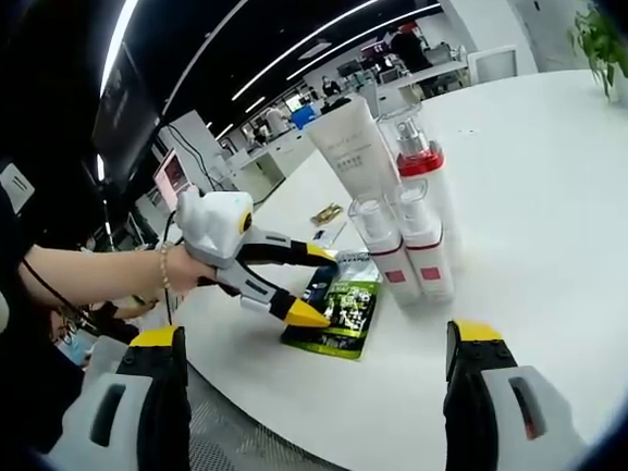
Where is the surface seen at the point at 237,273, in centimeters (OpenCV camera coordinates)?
(-8.2, 4.2, 23.8)

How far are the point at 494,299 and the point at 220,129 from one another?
6.16 meters

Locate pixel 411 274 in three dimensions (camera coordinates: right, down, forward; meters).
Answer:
(0.083, 0.034, 0.181)

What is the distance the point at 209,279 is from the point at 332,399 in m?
0.19

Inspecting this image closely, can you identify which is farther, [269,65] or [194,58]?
[269,65]

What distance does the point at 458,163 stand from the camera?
0.34 m

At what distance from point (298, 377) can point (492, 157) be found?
444 millimetres

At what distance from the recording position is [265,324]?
12.34 inches

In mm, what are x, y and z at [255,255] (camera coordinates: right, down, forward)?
(-74, 25, 285)

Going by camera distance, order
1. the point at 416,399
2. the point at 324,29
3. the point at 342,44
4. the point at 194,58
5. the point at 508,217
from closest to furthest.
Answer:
1. the point at 416,399
2. the point at 508,217
3. the point at 194,58
4. the point at 324,29
5. the point at 342,44

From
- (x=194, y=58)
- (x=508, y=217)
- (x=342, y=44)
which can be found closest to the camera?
(x=508, y=217)

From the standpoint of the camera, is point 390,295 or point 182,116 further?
point 182,116

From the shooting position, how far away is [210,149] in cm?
385.0

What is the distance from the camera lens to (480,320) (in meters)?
0.15

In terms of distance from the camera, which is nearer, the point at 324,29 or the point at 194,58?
the point at 194,58

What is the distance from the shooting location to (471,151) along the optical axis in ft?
1.13

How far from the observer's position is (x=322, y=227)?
443 millimetres

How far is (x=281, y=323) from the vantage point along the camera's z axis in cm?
29.8

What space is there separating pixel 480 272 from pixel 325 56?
597.2 centimetres

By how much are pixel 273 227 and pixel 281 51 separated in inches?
191.97

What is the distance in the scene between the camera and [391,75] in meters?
3.08

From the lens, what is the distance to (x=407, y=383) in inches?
5.95

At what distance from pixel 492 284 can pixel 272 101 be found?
6041 mm
